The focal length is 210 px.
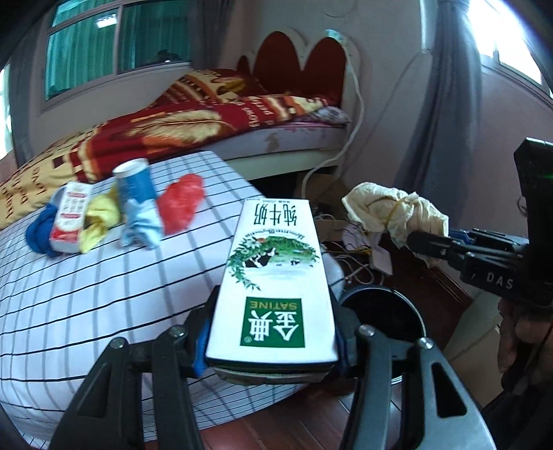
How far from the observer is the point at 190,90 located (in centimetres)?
116.0

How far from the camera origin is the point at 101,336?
0.455ft

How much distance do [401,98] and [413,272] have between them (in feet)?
2.536

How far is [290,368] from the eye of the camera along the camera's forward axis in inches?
2.81

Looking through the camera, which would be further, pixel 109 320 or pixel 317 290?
pixel 109 320

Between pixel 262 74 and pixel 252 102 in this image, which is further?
pixel 262 74

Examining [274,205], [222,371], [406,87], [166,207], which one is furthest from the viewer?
[406,87]

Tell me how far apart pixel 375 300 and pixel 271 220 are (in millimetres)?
451

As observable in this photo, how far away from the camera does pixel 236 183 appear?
0.372 meters

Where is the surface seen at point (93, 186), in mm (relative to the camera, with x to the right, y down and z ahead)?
(-458, -129, 397)

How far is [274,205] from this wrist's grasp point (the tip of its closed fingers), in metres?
0.057

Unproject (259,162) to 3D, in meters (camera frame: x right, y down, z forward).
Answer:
(-0.040, -0.278, 0.768)

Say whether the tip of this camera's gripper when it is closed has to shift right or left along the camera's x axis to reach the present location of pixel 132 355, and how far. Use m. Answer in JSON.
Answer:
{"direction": "left", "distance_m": 0.056}

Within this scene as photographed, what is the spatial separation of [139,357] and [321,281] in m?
0.090

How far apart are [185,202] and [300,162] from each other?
72.2 cm

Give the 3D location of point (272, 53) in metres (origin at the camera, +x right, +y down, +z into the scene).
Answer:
(0.020, -1.295, 1.091)

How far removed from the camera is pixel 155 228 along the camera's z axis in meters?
0.234

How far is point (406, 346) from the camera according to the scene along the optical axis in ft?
0.219

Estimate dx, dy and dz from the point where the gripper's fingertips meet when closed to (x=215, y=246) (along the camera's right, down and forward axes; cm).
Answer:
(-6.4, -2.3, 11.4)

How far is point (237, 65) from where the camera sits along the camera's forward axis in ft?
5.025

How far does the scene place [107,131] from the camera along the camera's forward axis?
1.657 ft

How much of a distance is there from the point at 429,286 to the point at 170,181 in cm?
103.5

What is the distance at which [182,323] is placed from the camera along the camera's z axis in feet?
0.542

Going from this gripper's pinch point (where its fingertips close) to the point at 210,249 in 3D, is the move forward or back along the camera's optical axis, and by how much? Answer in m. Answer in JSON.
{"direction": "forward", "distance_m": 0.110}

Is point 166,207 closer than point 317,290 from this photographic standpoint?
No

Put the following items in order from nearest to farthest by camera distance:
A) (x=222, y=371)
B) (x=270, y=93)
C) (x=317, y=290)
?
(x=222, y=371) < (x=317, y=290) < (x=270, y=93)

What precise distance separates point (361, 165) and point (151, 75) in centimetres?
190.6
